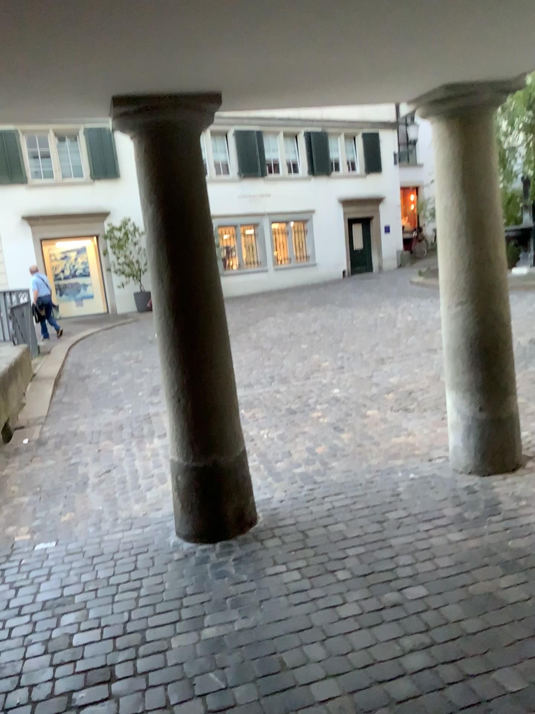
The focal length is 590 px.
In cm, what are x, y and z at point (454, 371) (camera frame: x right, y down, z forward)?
(112, 13, 351)

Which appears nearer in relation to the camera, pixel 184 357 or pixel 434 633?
pixel 434 633

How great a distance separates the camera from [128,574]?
2750mm

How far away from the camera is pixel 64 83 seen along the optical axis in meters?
2.43

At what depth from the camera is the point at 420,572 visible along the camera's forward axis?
2.46m

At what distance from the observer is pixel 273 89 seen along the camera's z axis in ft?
9.46

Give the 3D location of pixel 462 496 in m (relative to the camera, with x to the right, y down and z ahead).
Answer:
(1.04, 0.78, 3.12)

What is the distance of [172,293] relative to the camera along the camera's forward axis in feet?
9.59

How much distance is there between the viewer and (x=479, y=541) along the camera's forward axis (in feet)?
8.68

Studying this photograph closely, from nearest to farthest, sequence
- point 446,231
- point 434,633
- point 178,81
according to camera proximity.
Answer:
point 434,633 → point 178,81 → point 446,231

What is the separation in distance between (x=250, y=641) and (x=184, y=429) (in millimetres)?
1124

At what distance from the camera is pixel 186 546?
295cm

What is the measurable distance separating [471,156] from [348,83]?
0.85 metres

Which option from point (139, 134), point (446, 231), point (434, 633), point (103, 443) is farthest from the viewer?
point (103, 443)

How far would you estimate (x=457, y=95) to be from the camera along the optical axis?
319cm

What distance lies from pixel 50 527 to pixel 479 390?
2.63 m

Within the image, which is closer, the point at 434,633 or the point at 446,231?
the point at 434,633

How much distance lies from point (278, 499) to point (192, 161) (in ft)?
6.20

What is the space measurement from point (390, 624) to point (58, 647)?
1.26m

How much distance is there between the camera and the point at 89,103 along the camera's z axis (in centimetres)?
272

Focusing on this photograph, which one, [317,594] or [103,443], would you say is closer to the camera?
[317,594]

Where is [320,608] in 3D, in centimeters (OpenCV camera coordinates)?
(21, 101, 230)

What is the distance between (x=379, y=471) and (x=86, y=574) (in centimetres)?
178
